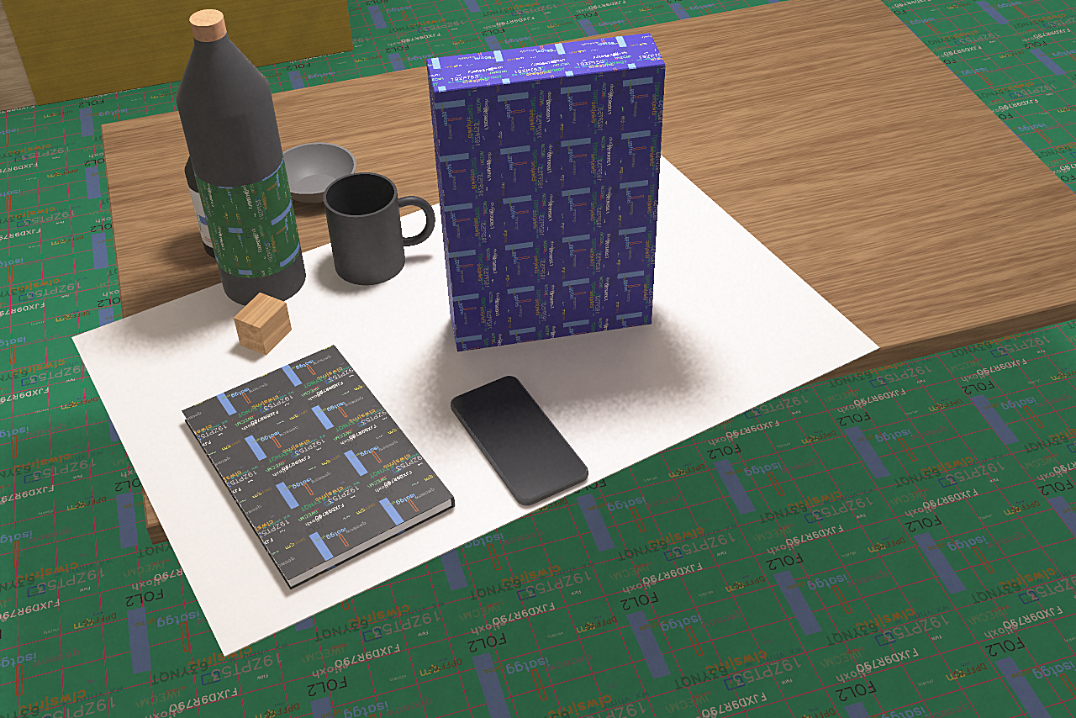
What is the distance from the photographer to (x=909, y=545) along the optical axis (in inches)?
77.97

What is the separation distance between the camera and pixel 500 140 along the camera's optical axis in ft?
3.72

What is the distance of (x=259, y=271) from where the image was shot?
52.11 inches

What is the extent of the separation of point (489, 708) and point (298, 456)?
741mm

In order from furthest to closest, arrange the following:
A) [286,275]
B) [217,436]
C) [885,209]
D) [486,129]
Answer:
[885,209]
[286,275]
[217,436]
[486,129]

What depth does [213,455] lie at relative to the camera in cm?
119.0

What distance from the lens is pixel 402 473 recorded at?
46.04 inches

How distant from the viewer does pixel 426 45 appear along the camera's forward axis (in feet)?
10.01

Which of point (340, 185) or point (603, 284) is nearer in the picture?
point (603, 284)

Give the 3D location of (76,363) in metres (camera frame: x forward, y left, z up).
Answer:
(2.306, 0.818, -0.008)

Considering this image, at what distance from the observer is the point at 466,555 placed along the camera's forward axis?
1.99m

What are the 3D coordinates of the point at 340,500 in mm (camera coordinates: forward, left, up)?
(1149, 174, -125)

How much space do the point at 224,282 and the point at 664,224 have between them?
480 mm

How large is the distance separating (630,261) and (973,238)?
414mm

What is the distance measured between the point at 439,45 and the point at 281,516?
2102 millimetres

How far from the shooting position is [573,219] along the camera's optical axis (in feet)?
3.97

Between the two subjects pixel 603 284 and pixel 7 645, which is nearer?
pixel 603 284
